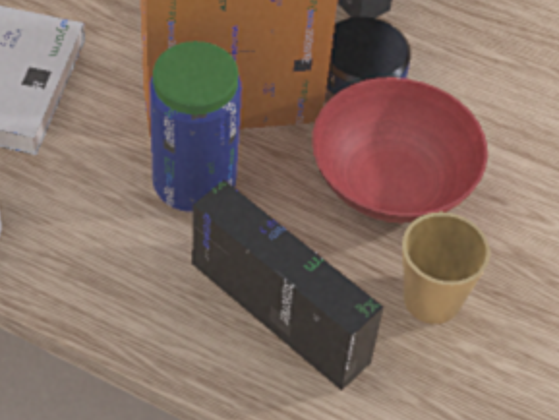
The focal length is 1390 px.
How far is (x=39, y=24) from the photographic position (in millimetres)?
1295

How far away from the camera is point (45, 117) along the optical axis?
1246 millimetres

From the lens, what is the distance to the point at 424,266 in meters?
1.17

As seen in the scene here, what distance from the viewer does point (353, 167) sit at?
1.24m

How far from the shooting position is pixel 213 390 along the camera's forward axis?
1.11 metres

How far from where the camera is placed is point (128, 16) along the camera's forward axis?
1.34 metres

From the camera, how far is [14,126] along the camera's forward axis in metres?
1.22

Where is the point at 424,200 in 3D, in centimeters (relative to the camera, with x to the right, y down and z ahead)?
(12.6, -0.9, 122.7)

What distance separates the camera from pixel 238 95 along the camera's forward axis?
112.0 cm

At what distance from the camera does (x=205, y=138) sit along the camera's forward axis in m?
1.12
